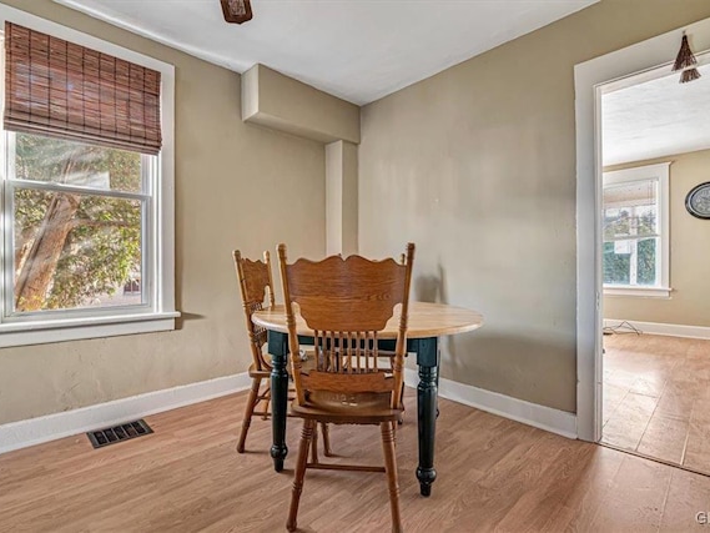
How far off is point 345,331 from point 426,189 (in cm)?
201

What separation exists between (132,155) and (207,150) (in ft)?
1.68

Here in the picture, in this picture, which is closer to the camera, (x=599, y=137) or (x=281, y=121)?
(x=599, y=137)

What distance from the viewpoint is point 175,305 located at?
260 centimetres

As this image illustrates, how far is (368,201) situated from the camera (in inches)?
139

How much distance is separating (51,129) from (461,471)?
287cm

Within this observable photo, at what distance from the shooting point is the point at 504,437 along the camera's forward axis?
221cm

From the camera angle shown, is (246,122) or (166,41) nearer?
(166,41)

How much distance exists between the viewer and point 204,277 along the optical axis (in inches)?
108

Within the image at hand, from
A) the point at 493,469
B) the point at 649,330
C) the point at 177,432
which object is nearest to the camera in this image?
the point at 493,469

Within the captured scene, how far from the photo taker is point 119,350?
2.34 metres

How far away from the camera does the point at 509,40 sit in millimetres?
2540

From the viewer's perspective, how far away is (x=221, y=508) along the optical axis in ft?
5.00

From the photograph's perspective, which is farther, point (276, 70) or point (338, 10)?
point (276, 70)

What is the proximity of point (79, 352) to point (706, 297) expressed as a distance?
22.5 feet

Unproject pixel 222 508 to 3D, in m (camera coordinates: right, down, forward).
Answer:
(-0.55, 1.01, 1.52)

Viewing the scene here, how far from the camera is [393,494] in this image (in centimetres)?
139

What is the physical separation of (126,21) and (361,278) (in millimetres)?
2370

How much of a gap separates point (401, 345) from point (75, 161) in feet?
7.45

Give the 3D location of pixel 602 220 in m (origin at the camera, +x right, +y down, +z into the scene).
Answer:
(1.41, -0.27, 2.19)

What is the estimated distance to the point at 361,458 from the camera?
1.94m

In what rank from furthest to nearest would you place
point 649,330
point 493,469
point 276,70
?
1. point 649,330
2. point 276,70
3. point 493,469

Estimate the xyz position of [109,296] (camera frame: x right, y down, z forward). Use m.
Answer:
(-1.62, 0.20, 2.38)
